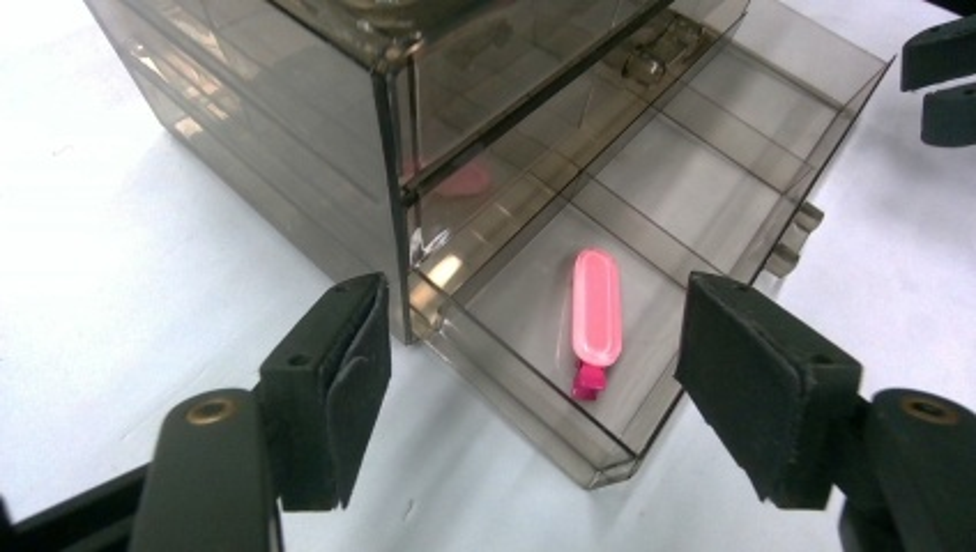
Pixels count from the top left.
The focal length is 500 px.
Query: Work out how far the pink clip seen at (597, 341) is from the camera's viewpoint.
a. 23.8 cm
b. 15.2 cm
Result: b.
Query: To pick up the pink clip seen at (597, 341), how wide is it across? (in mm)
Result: 15 mm
